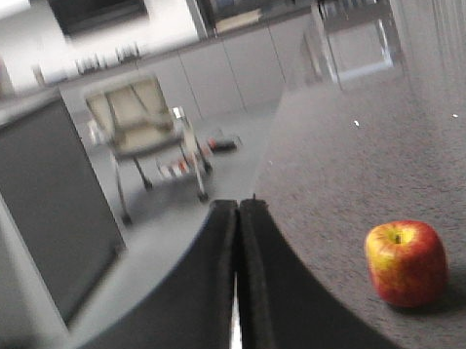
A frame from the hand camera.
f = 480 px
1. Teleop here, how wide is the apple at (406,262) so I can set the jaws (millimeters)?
64
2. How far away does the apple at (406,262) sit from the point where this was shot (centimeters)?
39.7
